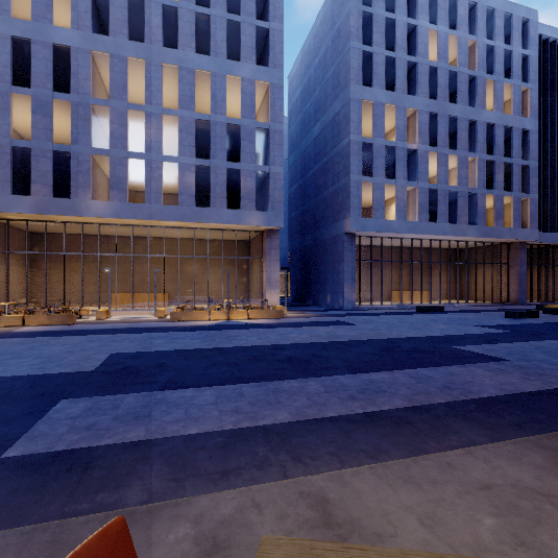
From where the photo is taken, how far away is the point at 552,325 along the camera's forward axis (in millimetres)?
15394

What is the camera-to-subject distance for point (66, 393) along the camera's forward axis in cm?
604

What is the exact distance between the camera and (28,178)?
25465 millimetres

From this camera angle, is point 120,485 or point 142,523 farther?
point 120,485

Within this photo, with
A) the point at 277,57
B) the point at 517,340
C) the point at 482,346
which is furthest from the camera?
the point at 277,57

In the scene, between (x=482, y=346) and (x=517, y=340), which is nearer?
(x=482, y=346)

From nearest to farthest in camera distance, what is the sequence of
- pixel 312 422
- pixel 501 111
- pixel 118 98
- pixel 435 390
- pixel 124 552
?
pixel 124 552 → pixel 312 422 → pixel 435 390 → pixel 118 98 → pixel 501 111

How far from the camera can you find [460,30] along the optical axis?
27931mm

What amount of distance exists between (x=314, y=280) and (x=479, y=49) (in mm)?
24278

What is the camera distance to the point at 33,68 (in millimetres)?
19747

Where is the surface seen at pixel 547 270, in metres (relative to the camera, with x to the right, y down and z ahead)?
(27.02, -0.82, 32.87)

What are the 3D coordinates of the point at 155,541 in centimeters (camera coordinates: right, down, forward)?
(-74, 158, 200)

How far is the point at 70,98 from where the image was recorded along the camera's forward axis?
2028cm

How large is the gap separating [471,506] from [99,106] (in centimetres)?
2537

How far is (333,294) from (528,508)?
2566 cm

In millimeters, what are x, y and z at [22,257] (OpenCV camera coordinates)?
(-18765, -1579, 25038)

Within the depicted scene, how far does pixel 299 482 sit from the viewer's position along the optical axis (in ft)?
8.48

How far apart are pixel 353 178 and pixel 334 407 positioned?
22.5 metres

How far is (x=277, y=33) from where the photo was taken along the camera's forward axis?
23667 millimetres

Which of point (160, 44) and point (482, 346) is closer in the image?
point (482, 346)

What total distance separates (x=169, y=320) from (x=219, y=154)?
37.7ft

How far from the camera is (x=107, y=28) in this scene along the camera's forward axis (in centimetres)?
2396

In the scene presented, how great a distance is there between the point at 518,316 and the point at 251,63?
23.5 meters
